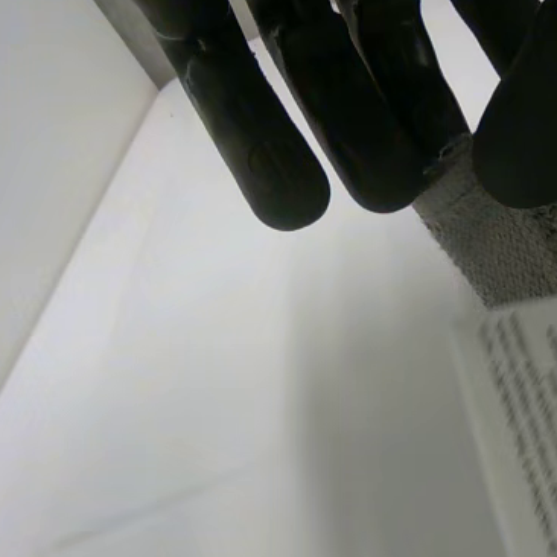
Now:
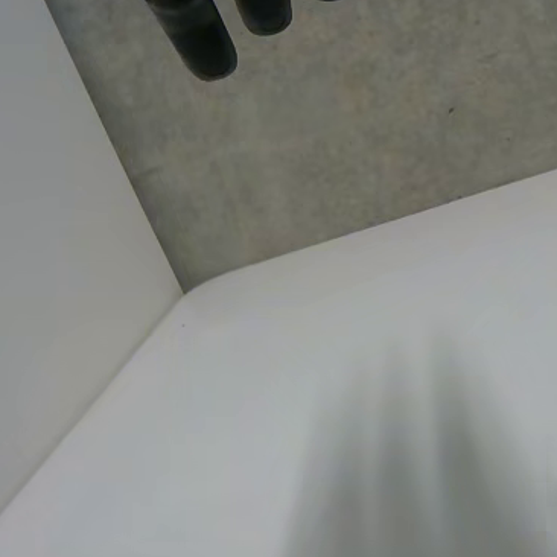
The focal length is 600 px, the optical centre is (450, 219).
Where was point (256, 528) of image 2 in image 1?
[319, 258]
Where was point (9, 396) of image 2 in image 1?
[21, 187]
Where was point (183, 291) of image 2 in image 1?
[158, 88]
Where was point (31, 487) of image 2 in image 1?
[73, 268]
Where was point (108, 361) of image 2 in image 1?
[106, 155]
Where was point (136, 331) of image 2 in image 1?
[123, 126]
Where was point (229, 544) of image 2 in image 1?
[296, 273]
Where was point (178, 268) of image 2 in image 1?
[147, 63]
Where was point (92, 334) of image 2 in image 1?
[81, 128]
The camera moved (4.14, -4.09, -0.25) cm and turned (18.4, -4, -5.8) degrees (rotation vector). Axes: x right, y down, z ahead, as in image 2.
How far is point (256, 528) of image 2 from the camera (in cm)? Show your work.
In image 1: (319, 258)
Lens distortion: small
Corrected for the turn = (319, 258) rotated by (-18.4, 4, 5.8) degrees = (341, 448)
Parallax in x = 341 - 256 = 85 px
Pixels from centre = 341 - 450 = -109 px
Depth = (focal length * move right - pixels from centre * move ahead) / parallax = (600 * 4.14 - (-109) * (-0.25)) / 85 = (2484 - 27.25) / 85 = 2456.75 / 85 = 28.9 cm
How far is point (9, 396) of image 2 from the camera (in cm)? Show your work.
In image 1: (21, 187)
Lens distortion: small
Corrected for the turn = (21, 187) rotated by (-18.4, 4, 5.8) degrees = (68, 339)
Parallax in x = 68 - 9 = 59 px
Pixels from centre = 68 - 450 = -382 px
Depth = (focal length * move right - pixels from centre * move ahead) / parallax = (600 * 4.14 - (-382) * (-0.25)) / 59 = (2484 - 95.5) / 59 = 2388.5 / 59 = 40.5 cm
